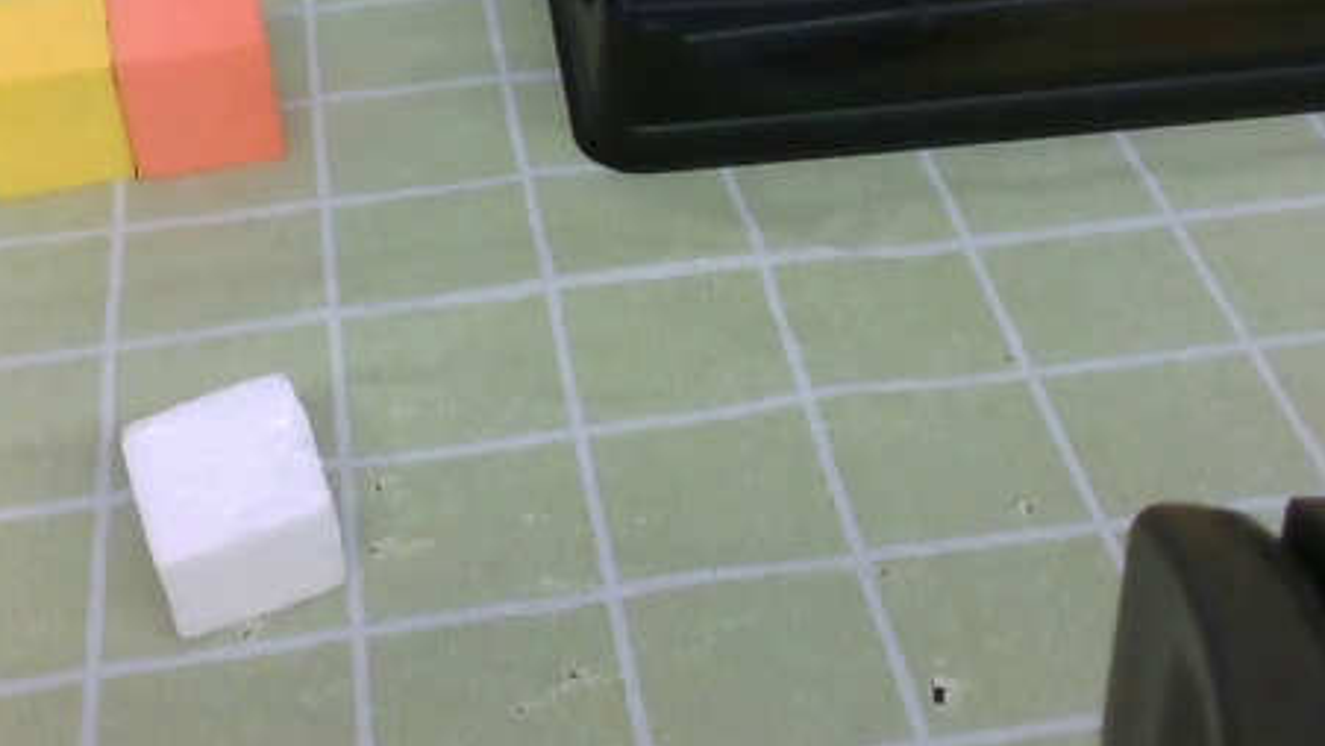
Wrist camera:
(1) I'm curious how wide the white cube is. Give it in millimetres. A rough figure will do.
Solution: Around 35 millimetres across.
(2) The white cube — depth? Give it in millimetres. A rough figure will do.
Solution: Roughly 351 millimetres from the viewpoint.
